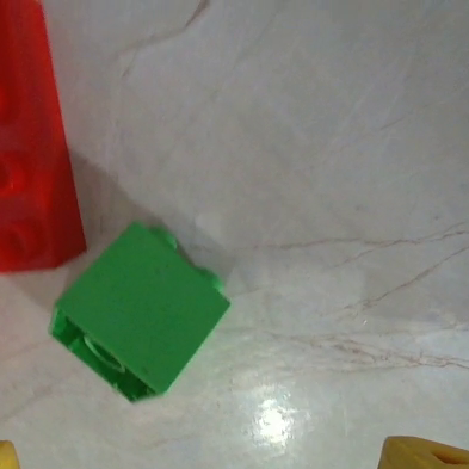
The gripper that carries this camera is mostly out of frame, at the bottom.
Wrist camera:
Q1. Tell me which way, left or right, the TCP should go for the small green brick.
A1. left

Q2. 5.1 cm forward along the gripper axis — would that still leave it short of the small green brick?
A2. No

